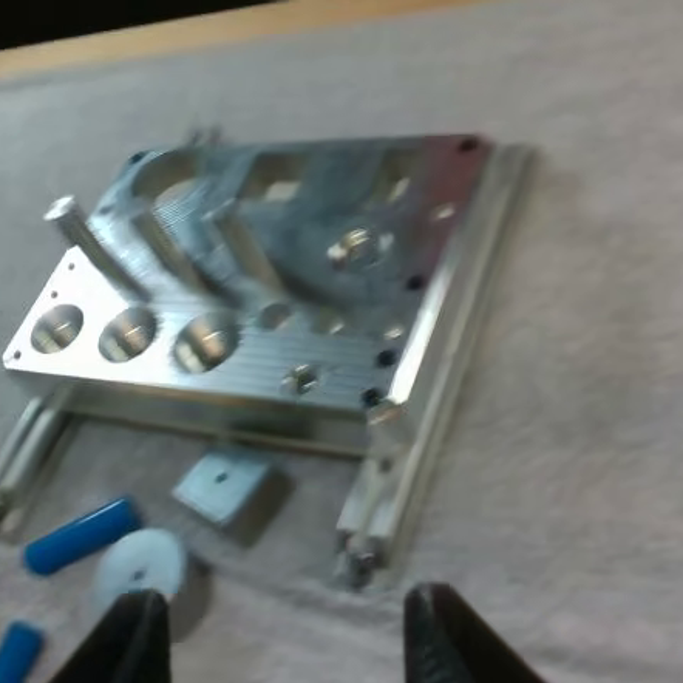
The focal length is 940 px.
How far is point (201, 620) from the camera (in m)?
0.456
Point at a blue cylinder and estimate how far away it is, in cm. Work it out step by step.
Location: (81, 533)
Edge pixels: (24, 566), (138, 509)
Apparent size = sqrt((138 - 24)**2 + (566 - 509)**2) = 127 px
Real size ~ 6.9 cm
Distance = focal length * real size / apparent size = 940 * 6.9 / 127 = 51.1 cm
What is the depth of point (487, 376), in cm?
47.2
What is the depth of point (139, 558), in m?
0.457
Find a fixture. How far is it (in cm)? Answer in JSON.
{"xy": [258, 294], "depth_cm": 49.0}
